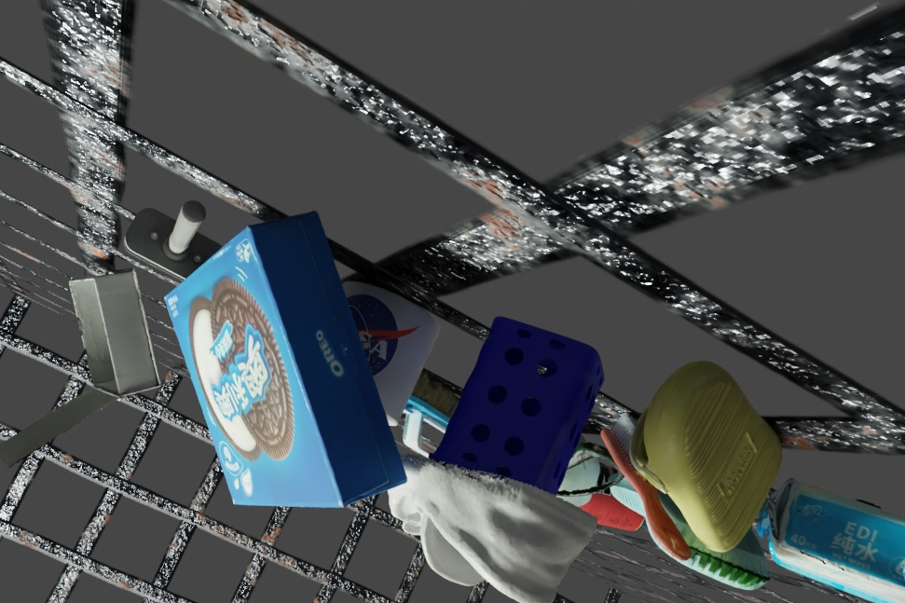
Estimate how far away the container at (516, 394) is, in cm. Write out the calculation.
Edge pixels: (553, 332), (496, 475)
True size across the view ≈ 11.1 cm
Size in pixels = √((553 - 496)² + (475 - 332)²) = 154 px
Focal length ≈ 860 px
Distance = focal length × true size / size in pixels = 860 × 11.1 / 154 = 62.0 cm
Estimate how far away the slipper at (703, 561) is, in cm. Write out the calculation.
Edge pixels: (611, 494), (766, 559)
True size across the view ≈ 14.3 cm
Size in pixels = √((766 - 611)² + (559 - 494)²) = 168 px
Distance = focal length × true size / size in pixels = 860 × 14.3 / 168 = 73.2 cm
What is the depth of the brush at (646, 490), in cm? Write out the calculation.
Edge pixels: (607, 428), (681, 560)
True size across the view ≈ 11.3 cm
Size in pixels = √((681 - 607)² + (560 - 428)²) = 151 px
Distance = focal length × true size / size in pixels = 860 × 11.3 / 151 = 64.4 cm
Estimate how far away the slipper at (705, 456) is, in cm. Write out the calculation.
Edge pixels: (655, 392), (761, 508)
True size across the view ≈ 10.3 cm
Size in pixels = √((761 - 655)² + (508 - 392)²) = 157 px
Distance = focal length × true size / size in pixels = 860 × 10.3 / 157 = 56.4 cm
